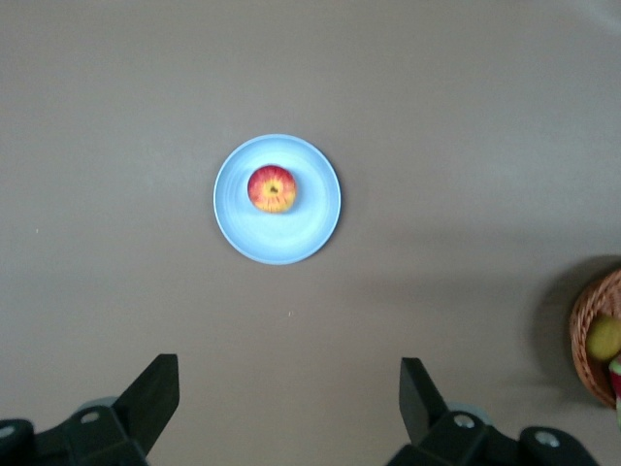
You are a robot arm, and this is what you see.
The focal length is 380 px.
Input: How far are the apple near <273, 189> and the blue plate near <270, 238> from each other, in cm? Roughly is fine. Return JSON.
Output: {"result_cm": 10}
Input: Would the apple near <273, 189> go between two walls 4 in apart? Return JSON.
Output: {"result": true}
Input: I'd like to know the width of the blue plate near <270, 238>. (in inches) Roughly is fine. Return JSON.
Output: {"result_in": 8}
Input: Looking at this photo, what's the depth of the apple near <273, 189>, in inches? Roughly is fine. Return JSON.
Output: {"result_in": 21}
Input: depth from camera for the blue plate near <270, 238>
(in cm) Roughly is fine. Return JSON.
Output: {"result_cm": 61}
